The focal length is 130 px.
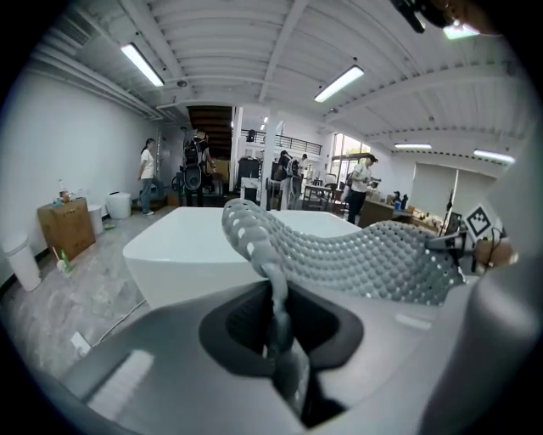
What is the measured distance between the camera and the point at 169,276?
38.1cm

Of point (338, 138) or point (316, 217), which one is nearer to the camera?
point (316, 217)

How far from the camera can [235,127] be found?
2.796 metres

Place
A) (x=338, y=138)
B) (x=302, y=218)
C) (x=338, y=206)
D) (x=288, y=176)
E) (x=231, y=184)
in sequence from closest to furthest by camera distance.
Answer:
(x=302, y=218) < (x=288, y=176) < (x=231, y=184) < (x=338, y=206) < (x=338, y=138)

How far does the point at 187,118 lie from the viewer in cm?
289.0

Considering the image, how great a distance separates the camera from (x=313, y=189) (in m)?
3.357

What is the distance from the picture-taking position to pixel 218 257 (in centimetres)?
44.9

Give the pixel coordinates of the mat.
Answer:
[372, 259]

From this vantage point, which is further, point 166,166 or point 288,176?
point 166,166

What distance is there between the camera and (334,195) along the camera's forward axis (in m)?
4.090

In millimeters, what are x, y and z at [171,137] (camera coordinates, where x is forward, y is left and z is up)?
(3239, 3502, 2720)

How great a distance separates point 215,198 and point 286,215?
2266 millimetres

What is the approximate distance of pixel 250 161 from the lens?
122.50 inches

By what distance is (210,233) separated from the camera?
61.4 centimetres

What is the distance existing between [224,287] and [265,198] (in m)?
2.904

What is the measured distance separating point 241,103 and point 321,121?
214.9cm

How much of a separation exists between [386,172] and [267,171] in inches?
193.25

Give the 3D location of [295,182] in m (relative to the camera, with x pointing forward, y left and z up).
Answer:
(2.576, -0.433, 0.720)
